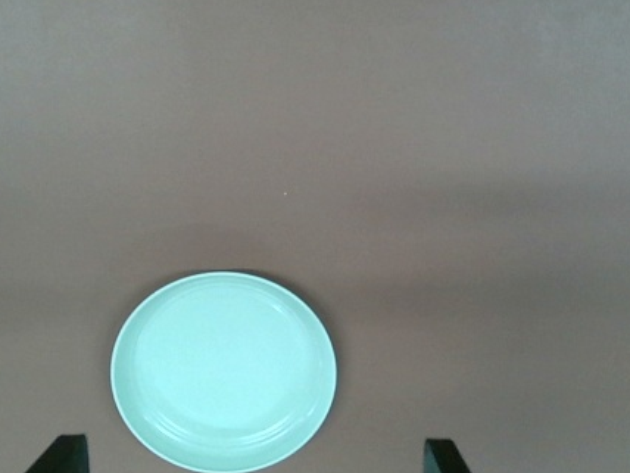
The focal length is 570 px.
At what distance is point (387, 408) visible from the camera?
1.783 feet

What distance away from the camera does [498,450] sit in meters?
0.56

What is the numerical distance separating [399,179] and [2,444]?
17.57 inches

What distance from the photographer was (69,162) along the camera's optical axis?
0.47 meters

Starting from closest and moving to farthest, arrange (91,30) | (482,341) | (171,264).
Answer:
1. (91,30)
2. (171,264)
3. (482,341)

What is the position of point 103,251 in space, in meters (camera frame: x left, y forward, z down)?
(0.182, 0.486, 0.013)

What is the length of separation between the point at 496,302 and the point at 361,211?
0.502ft

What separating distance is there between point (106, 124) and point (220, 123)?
9.2cm

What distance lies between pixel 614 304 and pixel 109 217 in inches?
18.13

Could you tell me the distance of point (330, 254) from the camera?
500 mm

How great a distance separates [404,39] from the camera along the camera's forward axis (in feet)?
1.50

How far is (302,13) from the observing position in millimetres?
448

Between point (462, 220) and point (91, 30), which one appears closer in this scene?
point (91, 30)

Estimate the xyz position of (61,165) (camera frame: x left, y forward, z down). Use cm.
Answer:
(21.0, 46.5, -5.9)

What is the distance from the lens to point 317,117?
469mm

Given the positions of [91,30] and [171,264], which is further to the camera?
[171,264]

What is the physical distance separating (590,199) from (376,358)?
23.7 cm

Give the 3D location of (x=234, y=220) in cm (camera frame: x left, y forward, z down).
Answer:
(6.9, 48.6, -1.4)

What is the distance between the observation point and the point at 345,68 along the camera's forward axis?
1.512 ft

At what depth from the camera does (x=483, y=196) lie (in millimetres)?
496

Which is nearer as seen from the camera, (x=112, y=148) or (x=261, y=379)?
(x=112, y=148)

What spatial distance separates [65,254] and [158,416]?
0.17 metres

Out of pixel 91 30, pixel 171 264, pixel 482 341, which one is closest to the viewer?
pixel 91 30
